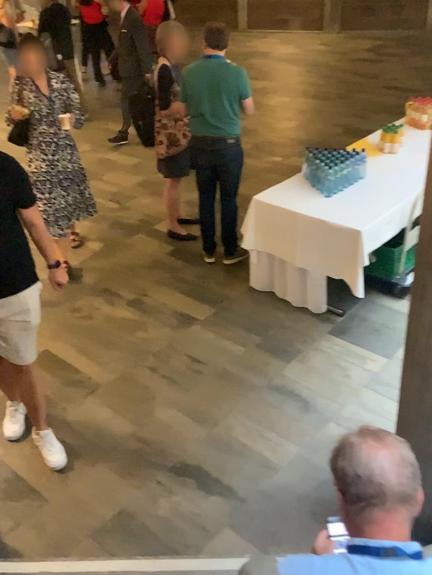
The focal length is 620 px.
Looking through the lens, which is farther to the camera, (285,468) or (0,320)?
(285,468)

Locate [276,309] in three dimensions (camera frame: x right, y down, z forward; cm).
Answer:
(42, 15, 436)

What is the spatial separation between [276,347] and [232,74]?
1.88 meters

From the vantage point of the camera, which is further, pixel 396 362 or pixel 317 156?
pixel 317 156

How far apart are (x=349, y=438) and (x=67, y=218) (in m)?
3.96

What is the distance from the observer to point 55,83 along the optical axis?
14.9ft

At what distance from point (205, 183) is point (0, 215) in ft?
7.10

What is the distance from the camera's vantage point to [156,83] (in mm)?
4753

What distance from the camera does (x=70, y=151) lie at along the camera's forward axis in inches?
188

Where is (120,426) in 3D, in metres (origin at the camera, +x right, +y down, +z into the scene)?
(-0.53, 0.77, 3.47)

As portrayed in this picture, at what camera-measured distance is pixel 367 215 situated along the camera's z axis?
3924 mm

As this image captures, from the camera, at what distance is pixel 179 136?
4.65 meters

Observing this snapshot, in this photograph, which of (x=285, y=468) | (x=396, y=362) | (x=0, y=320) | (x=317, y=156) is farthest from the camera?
(x=317, y=156)

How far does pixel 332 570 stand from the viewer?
1304 millimetres

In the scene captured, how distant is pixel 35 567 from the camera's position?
2634mm

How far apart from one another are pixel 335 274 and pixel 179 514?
1828 millimetres

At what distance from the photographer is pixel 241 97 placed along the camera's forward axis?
431cm

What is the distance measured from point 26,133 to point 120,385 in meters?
2.14

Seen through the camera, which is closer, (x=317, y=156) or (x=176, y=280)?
(x=317, y=156)

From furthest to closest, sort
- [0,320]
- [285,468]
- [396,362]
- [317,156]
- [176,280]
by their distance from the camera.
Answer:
[176,280] > [317,156] > [396,362] > [285,468] > [0,320]

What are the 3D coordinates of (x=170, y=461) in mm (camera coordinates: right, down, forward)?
(-233, 898, 3240)

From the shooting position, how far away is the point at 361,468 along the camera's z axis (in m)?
1.32

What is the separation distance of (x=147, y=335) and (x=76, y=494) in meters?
1.30
